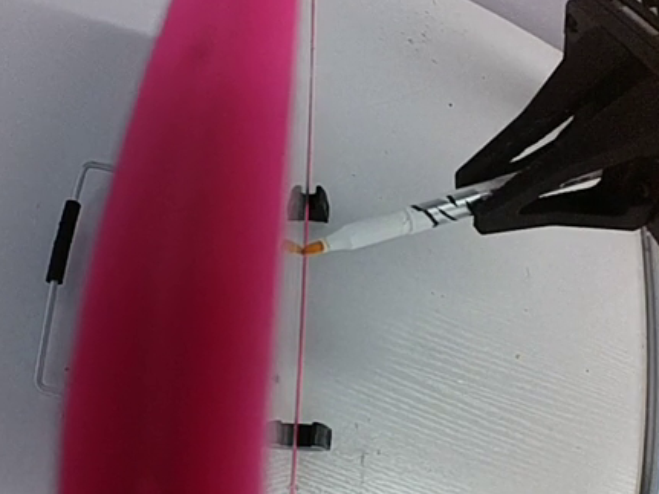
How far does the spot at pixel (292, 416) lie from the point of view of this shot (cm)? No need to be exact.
30 cm
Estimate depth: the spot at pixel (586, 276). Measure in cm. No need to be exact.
43 cm
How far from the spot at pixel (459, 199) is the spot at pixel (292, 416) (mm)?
184 mm
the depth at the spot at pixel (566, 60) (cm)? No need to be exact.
17 cm
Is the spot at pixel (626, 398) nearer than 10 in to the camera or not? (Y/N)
N
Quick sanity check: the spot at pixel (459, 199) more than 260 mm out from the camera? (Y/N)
N
